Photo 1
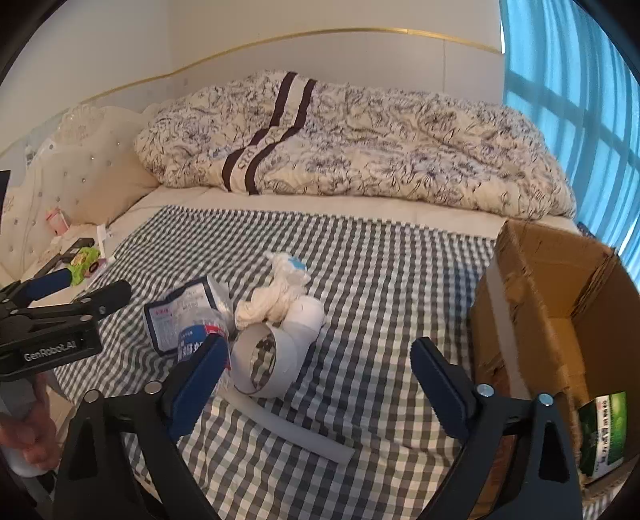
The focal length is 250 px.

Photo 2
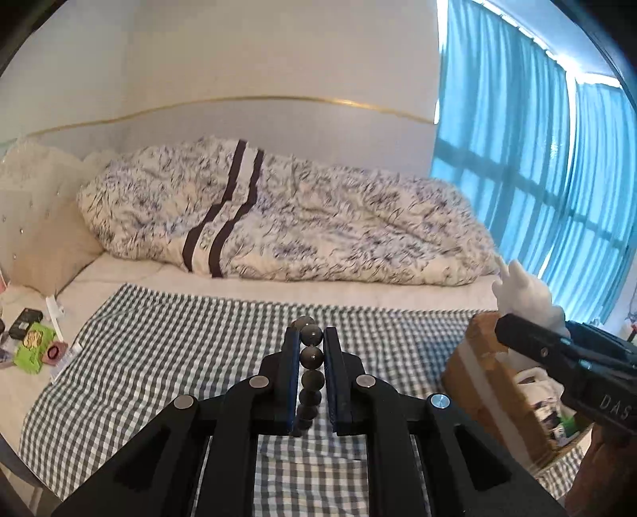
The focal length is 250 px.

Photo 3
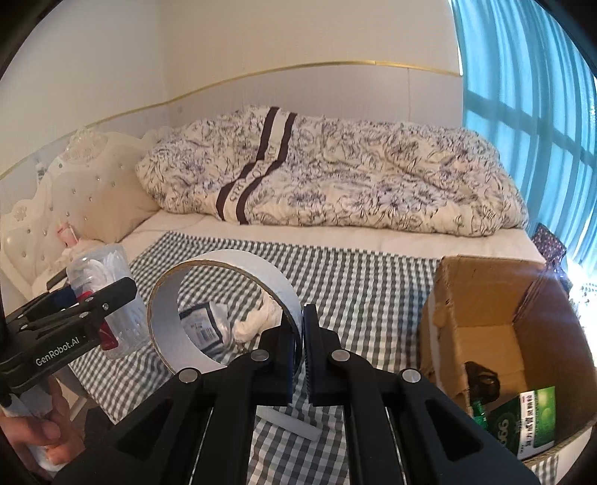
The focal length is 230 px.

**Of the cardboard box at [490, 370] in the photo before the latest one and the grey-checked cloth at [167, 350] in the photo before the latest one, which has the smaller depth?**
the cardboard box

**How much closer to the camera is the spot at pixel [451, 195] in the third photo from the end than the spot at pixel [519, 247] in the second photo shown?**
108.1 centimetres

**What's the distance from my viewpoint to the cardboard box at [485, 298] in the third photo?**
about 26.7 centimetres

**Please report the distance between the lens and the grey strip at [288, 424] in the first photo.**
about 21.4 centimetres

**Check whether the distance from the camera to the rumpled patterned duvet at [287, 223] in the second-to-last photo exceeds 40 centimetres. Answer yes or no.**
yes

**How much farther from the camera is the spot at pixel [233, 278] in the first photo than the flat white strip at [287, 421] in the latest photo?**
14.3 centimetres

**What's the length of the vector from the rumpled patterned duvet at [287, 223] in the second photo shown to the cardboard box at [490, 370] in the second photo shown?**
about 71.7 centimetres

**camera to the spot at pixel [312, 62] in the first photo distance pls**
about 95.8 centimetres

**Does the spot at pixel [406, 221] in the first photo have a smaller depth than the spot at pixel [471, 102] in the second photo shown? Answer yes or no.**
yes

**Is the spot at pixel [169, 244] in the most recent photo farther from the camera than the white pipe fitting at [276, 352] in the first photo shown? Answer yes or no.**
yes

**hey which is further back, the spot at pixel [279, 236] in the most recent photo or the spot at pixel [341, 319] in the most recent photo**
the spot at pixel [279, 236] in the most recent photo

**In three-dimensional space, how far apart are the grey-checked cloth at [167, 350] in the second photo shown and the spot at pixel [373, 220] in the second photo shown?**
about 74.9 centimetres

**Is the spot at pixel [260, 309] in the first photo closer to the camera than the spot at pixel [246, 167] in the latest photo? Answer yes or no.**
yes

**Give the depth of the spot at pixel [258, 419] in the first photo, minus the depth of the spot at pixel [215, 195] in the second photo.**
-59.8 centimetres

